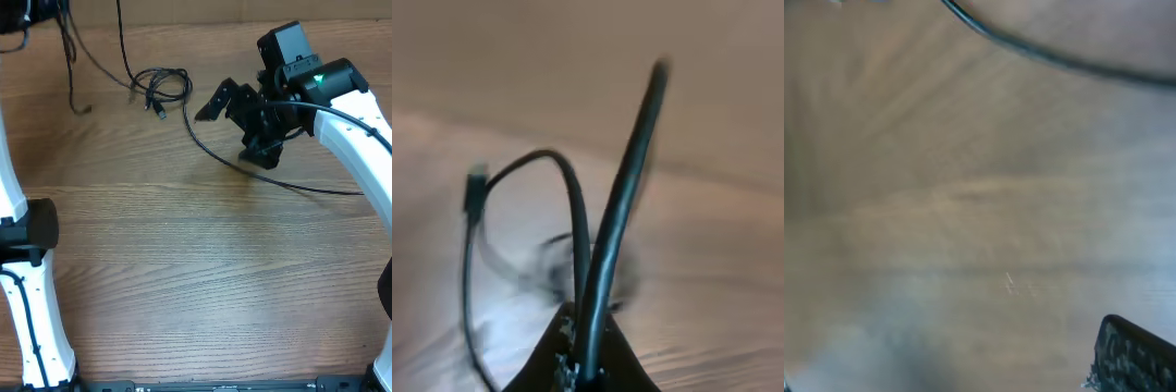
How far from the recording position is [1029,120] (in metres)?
0.24

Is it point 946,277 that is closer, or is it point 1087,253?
point 1087,253

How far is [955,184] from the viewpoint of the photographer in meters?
0.30

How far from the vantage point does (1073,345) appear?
1.012ft

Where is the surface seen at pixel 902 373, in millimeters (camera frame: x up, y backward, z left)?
(-225, -472, 99)

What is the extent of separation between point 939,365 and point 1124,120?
0.33 m

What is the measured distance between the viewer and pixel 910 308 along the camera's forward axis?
1.312 ft

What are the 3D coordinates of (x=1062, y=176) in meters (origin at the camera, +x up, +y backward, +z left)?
(0.012, -0.251, -0.050)

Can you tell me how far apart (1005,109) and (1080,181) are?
0.211 ft

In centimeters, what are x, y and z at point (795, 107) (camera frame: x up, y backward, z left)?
(8.9, -35.2, 18.3)

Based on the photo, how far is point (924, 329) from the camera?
1.322 ft

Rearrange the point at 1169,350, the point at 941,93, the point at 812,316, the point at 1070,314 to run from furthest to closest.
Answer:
the point at 812,316
the point at 1070,314
the point at 941,93
the point at 1169,350

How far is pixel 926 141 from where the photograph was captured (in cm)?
29.2

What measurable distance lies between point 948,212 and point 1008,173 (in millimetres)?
69

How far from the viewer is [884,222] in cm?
36.0

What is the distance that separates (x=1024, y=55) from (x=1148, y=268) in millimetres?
148

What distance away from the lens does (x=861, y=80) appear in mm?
296

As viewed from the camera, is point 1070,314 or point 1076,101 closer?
point 1076,101

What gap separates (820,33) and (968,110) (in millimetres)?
148

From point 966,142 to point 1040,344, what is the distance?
7.01 inches

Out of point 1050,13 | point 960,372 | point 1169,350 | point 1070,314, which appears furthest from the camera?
point 960,372

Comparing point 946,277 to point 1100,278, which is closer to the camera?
point 1100,278

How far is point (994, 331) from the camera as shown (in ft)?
1.14
